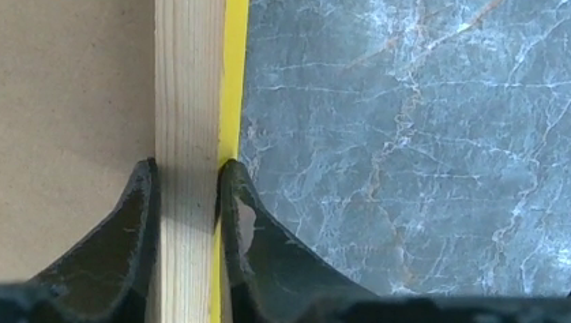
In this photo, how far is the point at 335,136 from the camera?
220 millimetres

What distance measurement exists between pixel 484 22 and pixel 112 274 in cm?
15.6

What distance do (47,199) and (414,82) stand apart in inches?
5.68

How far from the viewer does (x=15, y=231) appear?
23.3 centimetres

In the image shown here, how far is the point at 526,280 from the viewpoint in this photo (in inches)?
10.16

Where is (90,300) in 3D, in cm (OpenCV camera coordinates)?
(-2.4, 1.7, 7.0)

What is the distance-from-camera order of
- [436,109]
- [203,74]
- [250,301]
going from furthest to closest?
[436,109]
[203,74]
[250,301]

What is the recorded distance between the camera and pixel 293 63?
20.3 centimetres

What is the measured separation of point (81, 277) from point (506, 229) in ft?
0.653

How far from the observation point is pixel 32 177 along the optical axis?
219 mm

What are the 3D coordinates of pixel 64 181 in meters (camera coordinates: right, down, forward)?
(-0.085, 0.008, 0.219)

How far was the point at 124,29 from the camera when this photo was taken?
184 mm

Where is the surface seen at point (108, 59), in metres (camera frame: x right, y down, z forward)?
(-0.060, -0.034, 0.191)

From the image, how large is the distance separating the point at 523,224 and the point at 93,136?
0.543 feet

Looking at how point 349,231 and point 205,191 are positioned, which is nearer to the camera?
point 205,191

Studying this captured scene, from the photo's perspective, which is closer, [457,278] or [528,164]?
[528,164]

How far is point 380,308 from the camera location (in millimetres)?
36

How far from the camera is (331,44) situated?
199 mm

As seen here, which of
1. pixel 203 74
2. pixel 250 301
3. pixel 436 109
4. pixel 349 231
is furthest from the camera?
pixel 349 231

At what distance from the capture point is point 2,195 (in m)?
0.224

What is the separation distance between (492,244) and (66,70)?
0.577 ft

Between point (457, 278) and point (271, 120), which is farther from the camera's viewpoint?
point (457, 278)

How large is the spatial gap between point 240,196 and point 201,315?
0.066 metres
